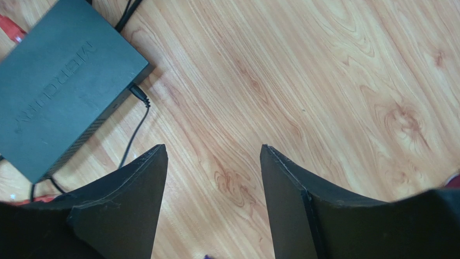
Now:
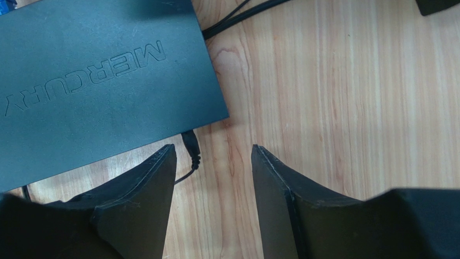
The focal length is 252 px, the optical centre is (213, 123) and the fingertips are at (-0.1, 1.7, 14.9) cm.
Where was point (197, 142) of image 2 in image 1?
[142, 90]
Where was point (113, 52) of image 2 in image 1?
[64, 60]
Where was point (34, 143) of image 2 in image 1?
[45, 137]
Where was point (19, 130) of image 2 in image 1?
[32, 134]
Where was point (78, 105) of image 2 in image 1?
[60, 101]
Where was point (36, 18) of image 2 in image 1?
[12, 64]
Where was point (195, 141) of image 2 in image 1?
[141, 91]
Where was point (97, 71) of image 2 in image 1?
[61, 76]
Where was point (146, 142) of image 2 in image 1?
[109, 102]
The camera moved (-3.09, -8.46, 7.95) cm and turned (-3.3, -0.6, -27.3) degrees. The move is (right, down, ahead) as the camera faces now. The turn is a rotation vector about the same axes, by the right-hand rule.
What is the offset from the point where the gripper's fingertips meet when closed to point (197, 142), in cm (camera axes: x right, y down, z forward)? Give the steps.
In image 1: (142, 90)
Lens distortion: small
Corrected for the turn = (142, 90) rotated by (3.3, 0.6, 27.3) degrees = (171, 47)
Disparity in y = 47 - 142 = -95 px
Pixels from centre = 47 - 123 = -76 px
Depth = (focal length × move down - pixels from centre × move ahead) / disparity = (252 × (-8.46) - (-76) × 7.95) / (-95) = (-2131.92 - (-604.2)) / (-95) = -1527.72 / (-95) = 16.1 cm
Right of the camera = (x - centre x) × depth / focal length = (197 - 213) × 16.1 / 252 = -1.0 cm
Down from the camera = (y - centre y) × depth / focal length = (142 - 123) × 16.1 / 252 = 1.2 cm
From the fingertips = (right, down, depth) - fingertips = (-1.0, 1.2, 16.1) - (-0.1, 1.7, 14.9) = (-0.9, -0.5, 1.2) cm
Would closing now pinch that exact spot? maybe
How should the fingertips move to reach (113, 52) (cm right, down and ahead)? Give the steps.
In image 1: (64, 60)
Lens distortion: small
Corrected for the turn = (64, 60) rotated by (3.3, 0.6, 27.3) degrees = (114, -17)
Disparity in y = -17 - 52 = -69 px
Pixels from centre = -17 - 123 = -140 px
Depth = (focal length × move down - pixels from centre × move ahead) / disparity = (252 × (-8.46) - (-140) × 7.95) / (-69) = (-2131.92 - (-1113)) / (-69) = -1018.92 / (-69) = 14.8 cm
Right of the camera = (x - centre x) × depth / focal length = (113 - 213) × 14.8 / 252 = -5.9 cm
Down from the camera = (y - centre y) × depth / focal length = (52 - 123) × 14.8 / 252 = -4.2 cm
From the fingertips = (right, down, depth) - fingertips = (-5.9, -4.2, 14.8) - (-0.1, 1.7, 14.9) = (-5.8, -5.9, -0.1) cm
Would closing now pinch that exact spot? no
